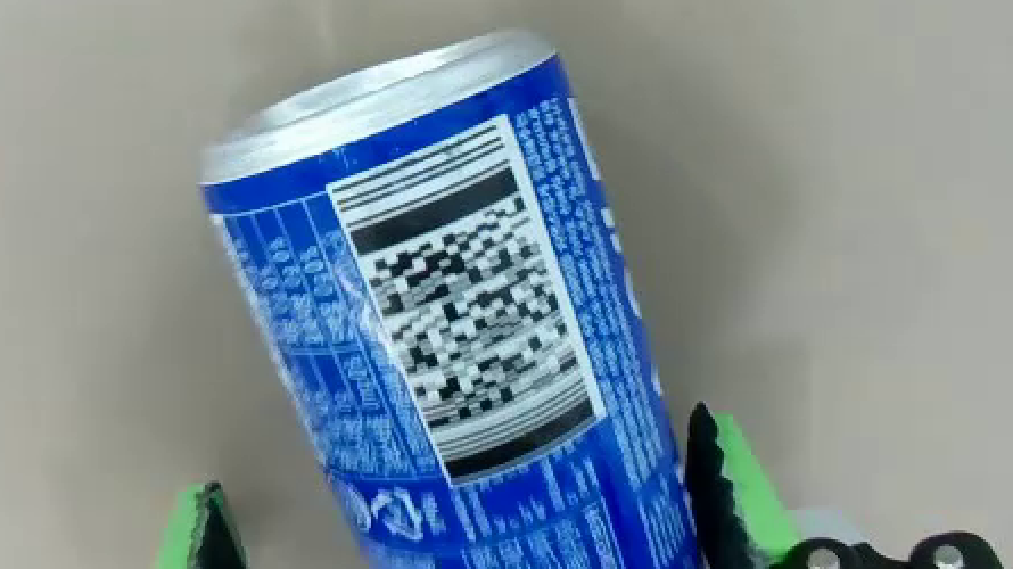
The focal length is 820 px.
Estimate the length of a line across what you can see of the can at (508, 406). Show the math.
Physical size ~ 4.9 cm
Edge pixels: (325, 470), (650, 358)
Size in the image = sqrt((650 - 325)**2 + (470 - 358)**2) = 344 px
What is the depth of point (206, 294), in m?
0.150
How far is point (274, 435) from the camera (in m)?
0.157
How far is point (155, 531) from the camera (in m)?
0.161
